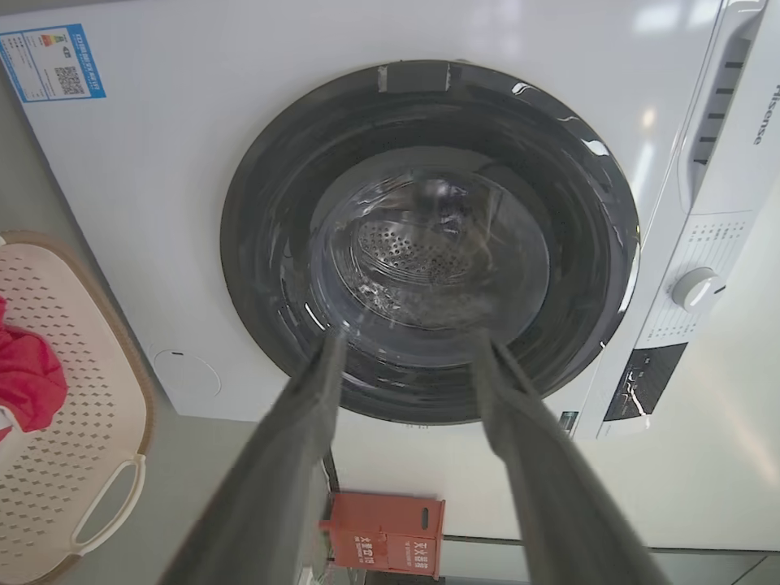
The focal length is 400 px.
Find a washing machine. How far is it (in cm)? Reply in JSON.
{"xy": [400, 173], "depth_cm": 42.2}
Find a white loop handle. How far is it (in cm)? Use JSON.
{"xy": [79, 547], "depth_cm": 36.2}
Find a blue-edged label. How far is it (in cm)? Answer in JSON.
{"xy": [46, 54], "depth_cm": 37.4}
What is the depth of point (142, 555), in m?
0.642
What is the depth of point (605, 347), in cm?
52.0
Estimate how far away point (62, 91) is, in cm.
39.3
